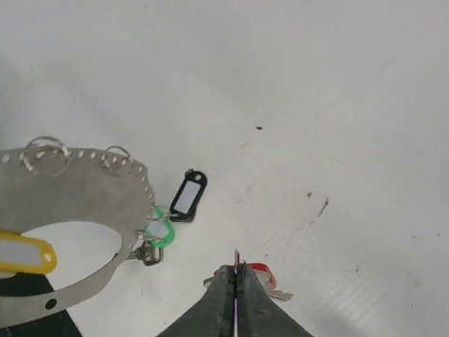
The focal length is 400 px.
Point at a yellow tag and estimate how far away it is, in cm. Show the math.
Pixel: (11, 252)
Edge pixels: (14, 271), (19, 235)
Span in the image = √((19 - 14)² + (271 - 235)²) = 36 px
Actual span ≈ 2.0 cm
Distance from the camera = focal length × actual span / span in the image = 400 × 2.0 / 36 = 22.2 cm
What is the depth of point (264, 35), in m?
0.39
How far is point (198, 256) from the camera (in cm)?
34.8
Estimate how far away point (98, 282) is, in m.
0.29
